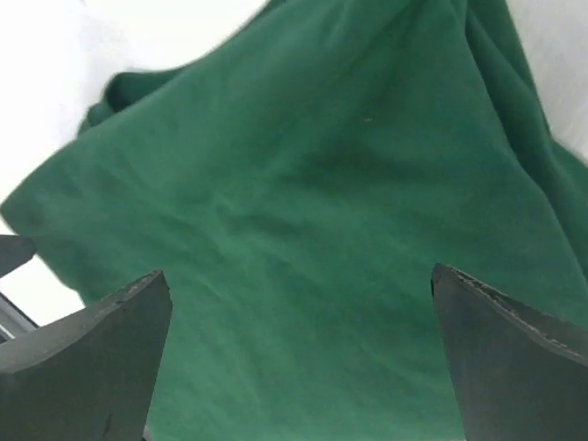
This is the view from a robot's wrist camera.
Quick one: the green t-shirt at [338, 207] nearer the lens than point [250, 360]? yes
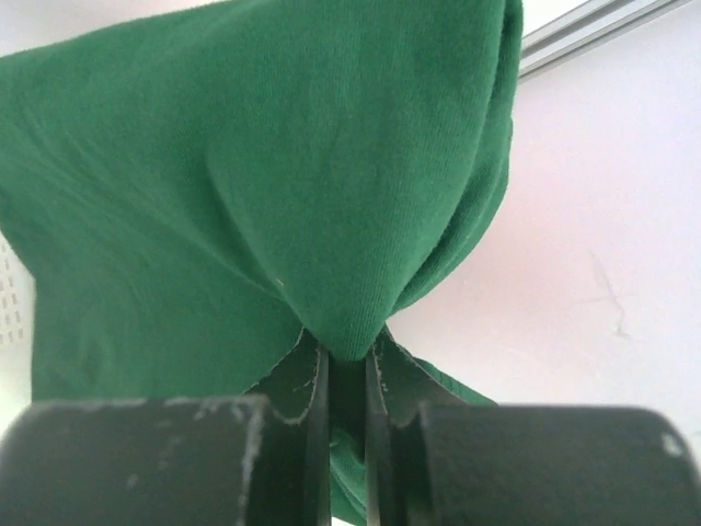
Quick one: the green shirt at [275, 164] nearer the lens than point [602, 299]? yes
